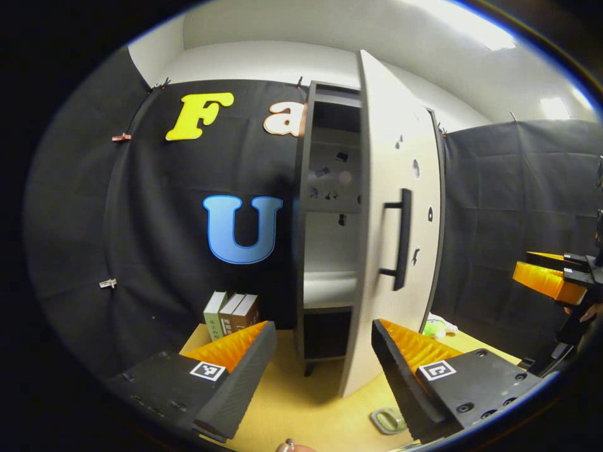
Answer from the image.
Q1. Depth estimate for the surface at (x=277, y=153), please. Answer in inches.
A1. 32.9 inches.

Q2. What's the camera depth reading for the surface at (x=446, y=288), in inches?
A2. 40.6 inches.

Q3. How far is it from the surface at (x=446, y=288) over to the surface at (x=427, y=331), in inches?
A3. 26.6 inches.

